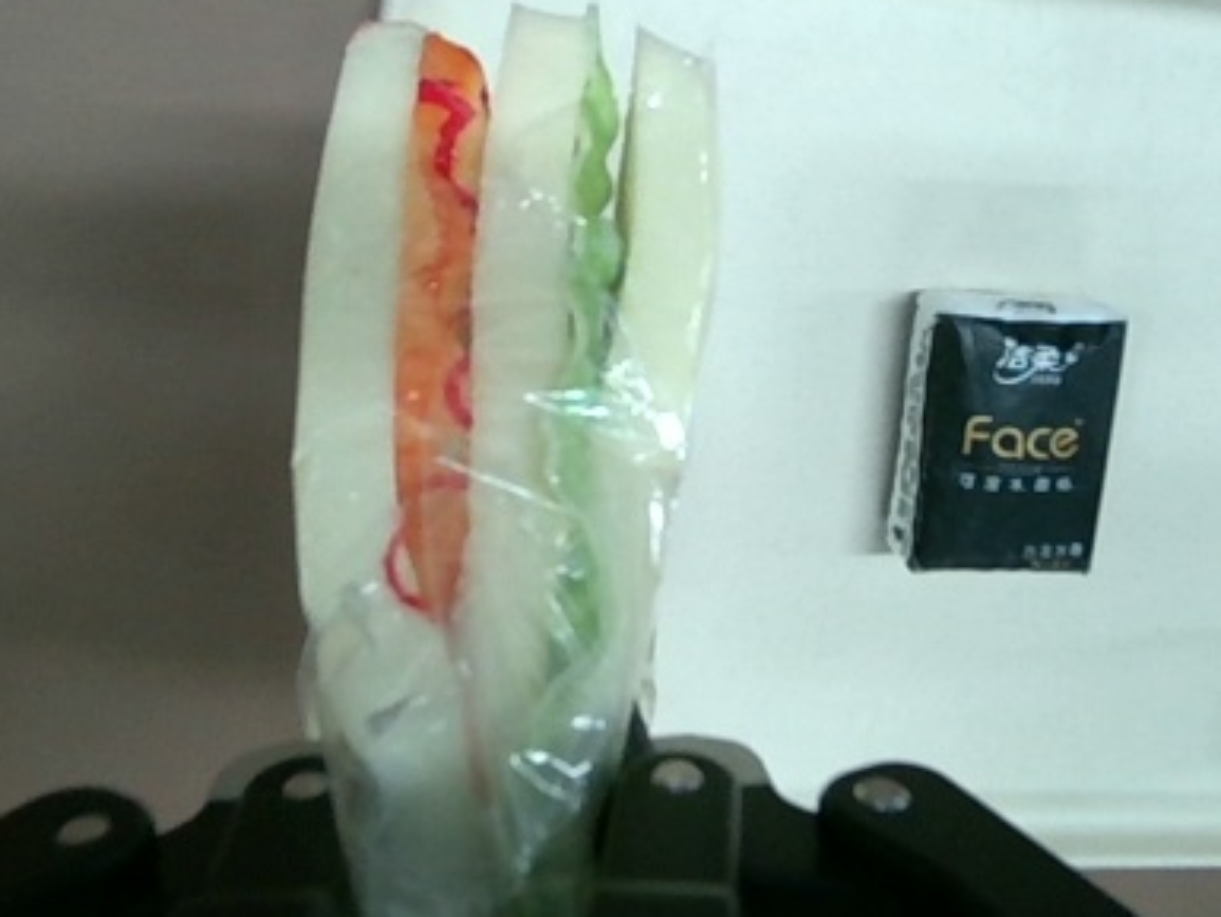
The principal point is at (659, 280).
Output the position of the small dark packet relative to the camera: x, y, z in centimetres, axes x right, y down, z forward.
[9.6, 2.6, 33.4]
